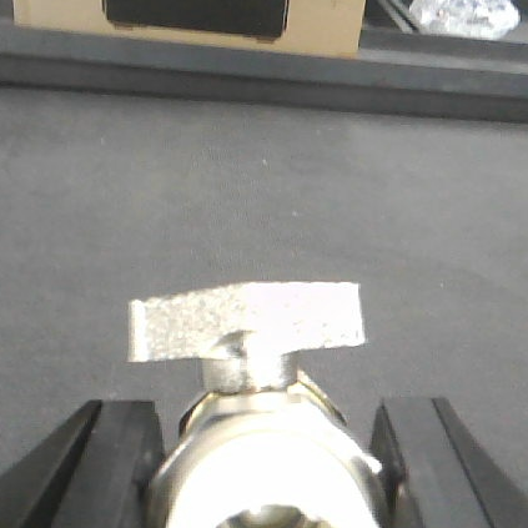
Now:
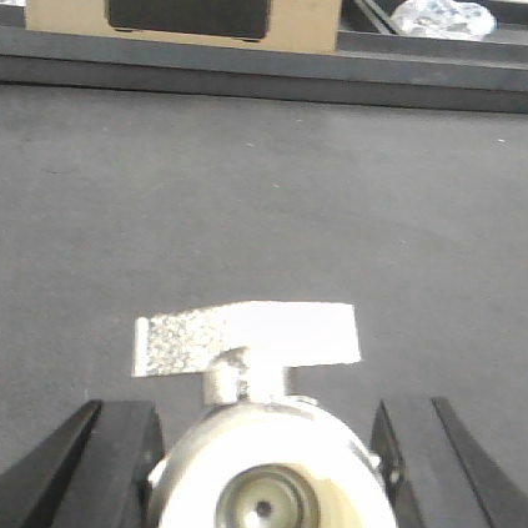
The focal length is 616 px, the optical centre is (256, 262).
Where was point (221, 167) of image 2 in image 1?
[232, 187]
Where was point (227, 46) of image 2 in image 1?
[240, 47]
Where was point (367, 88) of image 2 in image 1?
[392, 95]
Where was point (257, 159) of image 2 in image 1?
[272, 177]
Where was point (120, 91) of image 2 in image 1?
[120, 95]
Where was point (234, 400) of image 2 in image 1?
moved
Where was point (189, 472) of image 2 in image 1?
moved
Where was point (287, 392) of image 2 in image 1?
moved
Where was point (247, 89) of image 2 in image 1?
[260, 94]
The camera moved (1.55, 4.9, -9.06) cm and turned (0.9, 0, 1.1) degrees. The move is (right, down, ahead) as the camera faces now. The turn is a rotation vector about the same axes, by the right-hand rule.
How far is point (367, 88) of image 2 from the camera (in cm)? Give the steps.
Match in image 1: (392, 95)
Lens distortion: small
With the camera's turn undone = (392, 95) rotated by (-0.9, 0, -1.1) degrees = (388, 103)
Parallax in x = 388 - 367 = 21 px
Pixels from centre = 388 - 256 = 132 px
Depth = (focal length × move right - pixels from centre × move ahead) / parallax = (616 × 1.55 - 132 × (-9.06)) / 21 = (954.8 - (-1195.92)) / 21 = 2150.72 / 21 = 102.4 cm
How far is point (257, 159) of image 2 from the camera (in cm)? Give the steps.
Match in image 1: (272, 177)
Lens distortion: small
With the camera's turn undone = (272, 177) rotated by (-0.9, 0, -1.1) degrees = (270, 187)
Parallax in y = 187 - 159 = 28 px
Pixels from centre = 187 - 262 = -75 px
Depth = (focal length × move down - pixels from centre × move ahead) / parallax = (616 × 4.9 - (-75) × (-9.06)) / 28 = (3018.4 - 679.5) / 28 = 2338.9 / 28 = 83.5 cm
